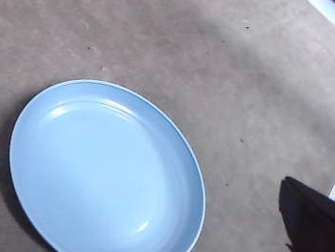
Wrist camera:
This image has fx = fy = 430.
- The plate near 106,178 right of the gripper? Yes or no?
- No
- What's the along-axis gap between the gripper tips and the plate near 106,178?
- It's 25.9 cm.
